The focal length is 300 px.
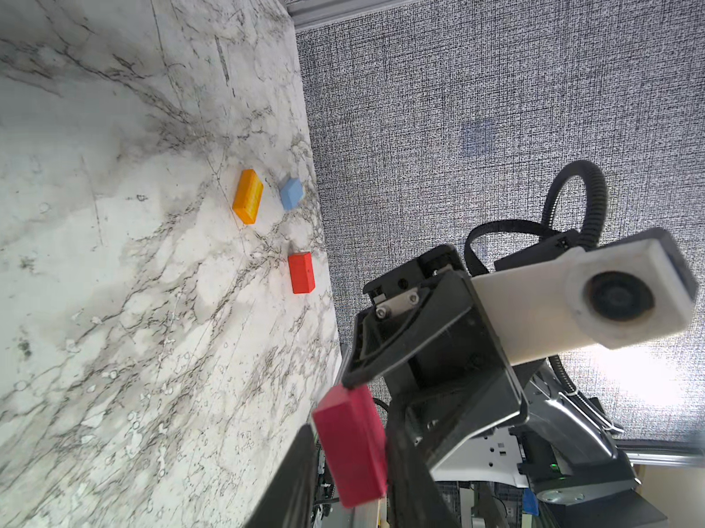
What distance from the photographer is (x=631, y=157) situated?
0.59 m

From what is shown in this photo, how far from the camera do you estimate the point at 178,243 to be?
0.26 meters

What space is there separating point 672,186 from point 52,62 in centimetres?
90.8

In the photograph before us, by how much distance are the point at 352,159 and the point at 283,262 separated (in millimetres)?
337

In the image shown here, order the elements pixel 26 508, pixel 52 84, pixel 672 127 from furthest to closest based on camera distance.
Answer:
pixel 672 127
pixel 52 84
pixel 26 508

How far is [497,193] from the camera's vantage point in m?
0.65

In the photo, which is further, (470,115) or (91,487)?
(470,115)

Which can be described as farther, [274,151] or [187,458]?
[274,151]

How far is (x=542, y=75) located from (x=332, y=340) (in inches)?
26.08

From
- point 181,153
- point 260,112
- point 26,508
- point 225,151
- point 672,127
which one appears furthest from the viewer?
point 672,127

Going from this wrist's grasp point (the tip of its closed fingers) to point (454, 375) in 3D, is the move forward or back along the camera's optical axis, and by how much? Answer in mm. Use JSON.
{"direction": "forward", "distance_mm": 70}

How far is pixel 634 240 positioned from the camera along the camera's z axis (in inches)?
4.67

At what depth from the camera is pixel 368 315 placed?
0.551 feet

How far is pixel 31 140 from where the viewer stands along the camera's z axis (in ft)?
0.53

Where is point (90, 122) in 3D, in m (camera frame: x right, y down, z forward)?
(-0.171, -0.086, 0.194)

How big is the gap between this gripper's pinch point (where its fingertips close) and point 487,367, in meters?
0.09

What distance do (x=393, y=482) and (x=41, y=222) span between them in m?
0.22

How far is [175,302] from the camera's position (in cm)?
24.8

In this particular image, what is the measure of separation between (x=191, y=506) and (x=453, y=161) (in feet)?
2.21

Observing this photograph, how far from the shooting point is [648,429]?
2.403ft

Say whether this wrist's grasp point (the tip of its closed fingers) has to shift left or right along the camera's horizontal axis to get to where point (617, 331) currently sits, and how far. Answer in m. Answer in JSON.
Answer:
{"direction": "right", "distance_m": 0.107}

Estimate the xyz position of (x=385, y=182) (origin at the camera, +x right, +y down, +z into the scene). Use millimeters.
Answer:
(77, -175, 689)

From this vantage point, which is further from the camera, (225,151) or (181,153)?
(225,151)

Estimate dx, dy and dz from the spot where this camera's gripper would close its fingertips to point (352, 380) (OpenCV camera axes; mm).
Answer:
(1, -13, 13)

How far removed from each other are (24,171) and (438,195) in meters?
0.64

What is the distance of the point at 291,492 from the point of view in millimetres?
65

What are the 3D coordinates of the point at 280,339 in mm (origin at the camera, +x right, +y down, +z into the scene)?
(-105, 105, 429)
